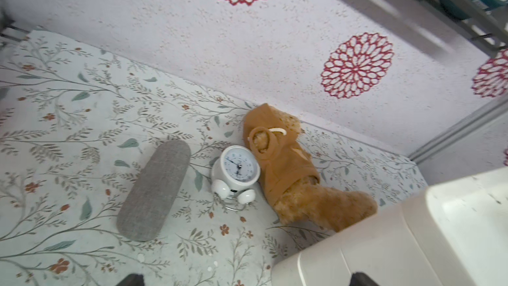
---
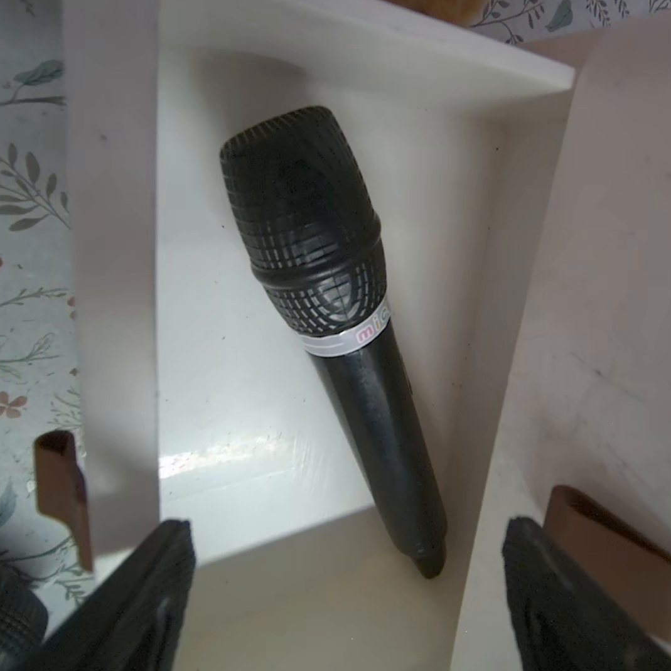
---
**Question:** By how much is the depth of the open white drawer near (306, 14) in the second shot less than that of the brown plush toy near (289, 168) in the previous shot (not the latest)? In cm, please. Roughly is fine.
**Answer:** 30

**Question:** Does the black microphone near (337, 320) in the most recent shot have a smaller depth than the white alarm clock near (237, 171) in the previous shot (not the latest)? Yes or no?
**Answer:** Yes

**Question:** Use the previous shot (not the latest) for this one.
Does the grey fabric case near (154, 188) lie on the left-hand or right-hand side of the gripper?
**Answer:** left

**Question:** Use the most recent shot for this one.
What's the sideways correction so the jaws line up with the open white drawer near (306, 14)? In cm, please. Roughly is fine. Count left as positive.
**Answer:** 1

